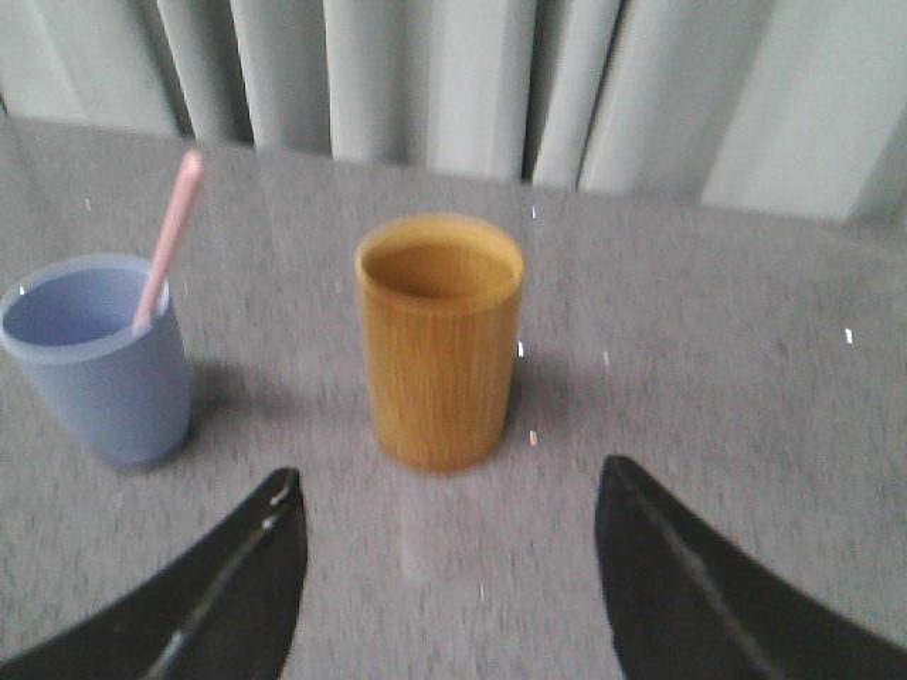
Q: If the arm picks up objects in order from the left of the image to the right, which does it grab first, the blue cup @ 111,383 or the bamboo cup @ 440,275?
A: The blue cup.
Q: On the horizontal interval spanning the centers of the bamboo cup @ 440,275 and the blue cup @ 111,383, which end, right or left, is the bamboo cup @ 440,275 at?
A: Right.
